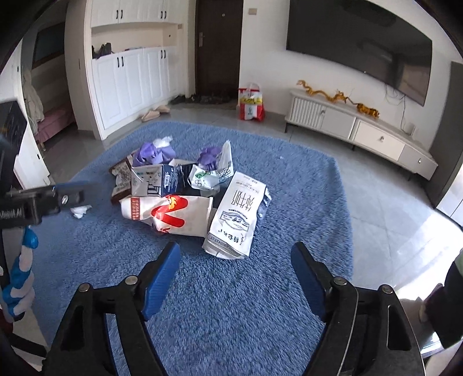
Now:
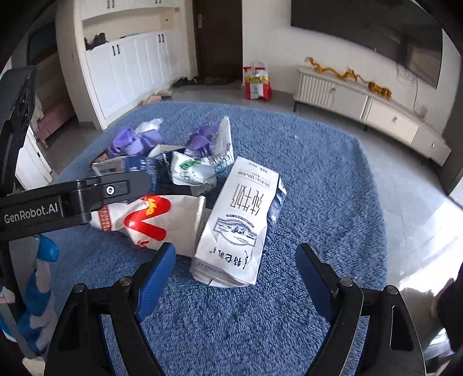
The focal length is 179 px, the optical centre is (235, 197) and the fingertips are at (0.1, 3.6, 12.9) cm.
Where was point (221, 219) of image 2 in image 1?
[225, 212]
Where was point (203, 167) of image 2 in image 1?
[211, 177]
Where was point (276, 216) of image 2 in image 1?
[263, 214]
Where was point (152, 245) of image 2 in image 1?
[173, 230]
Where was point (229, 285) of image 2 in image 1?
[230, 256]
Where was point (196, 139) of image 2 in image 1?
[205, 156]
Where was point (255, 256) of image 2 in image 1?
[248, 237]
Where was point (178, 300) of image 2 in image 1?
[190, 272]
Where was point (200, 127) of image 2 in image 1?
[208, 148]
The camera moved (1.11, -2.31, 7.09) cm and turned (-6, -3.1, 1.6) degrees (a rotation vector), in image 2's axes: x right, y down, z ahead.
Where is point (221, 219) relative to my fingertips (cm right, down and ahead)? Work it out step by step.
Match in image 1: (225, 212)
Lens distortion: small
Corrected for the turn = (225, 212) rotated by (6, 3.1, -1.6) degrees = (235, 193)
Disparity in y = 193 - 219 = -26 px
Pixels from centre = 193 - 197 = -4 px
Depth = (focal length × move down - pixels from centre × move ahead) / disparity = (179 × (-2.31) - (-4) × 7.09) / (-26) = (-413.49 - (-28.36)) / (-26) = -385.13 / (-26) = 14.8 cm
Right of the camera = (x - centre x) × depth / focal length = (221 - 235) × 14.8 / 179 = -1.2 cm
Down from the camera = (y - centre y) × depth / focal length = (219 - 197) × 14.8 / 179 = 1.8 cm
From the fingertips = (right, down, depth) - fingertips = (-1.2, 1.8, 14.8) - (0.1, 3.6, 12.9) = (-1.3, -1.8, 1.9) cm
Between the fingers? no
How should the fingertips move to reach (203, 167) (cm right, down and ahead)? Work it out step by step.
Match in image 1: (211, 177)
Lens distortion: small
Corrected for the turn = (211, 177) rotated by (6, 3.1, -1.6) degrees = (220, 158)
Disparity in x = 220 - 203 = 17 px
Pixels from centre = 220 - 235 = -15 px
Depth = (focal length × move right - pixels from centre × move ahead) / disparity = (179 × 1.11 - (-15) × 7.09) / 17 = (198.69 - (-106.35)) / 17 = 305.04 / 17 = 17.9 cm
Right of the camera = (x - centre x) × depth / focal length = (203 - 235) × 17.9 / 179 = -3.2 cm
Down from the camera = (y - centre y) × depth / focal length = (167 - 197) × 17.9 / 179 = -3.0 cm
From the fingertips = (right, down, depth) - fingertips = (-3.2, -3.0, 17.9) - (0.1, 3.6, 12.9) = (-3.3, -6.6, 5.0) cm
Between the fingers? no
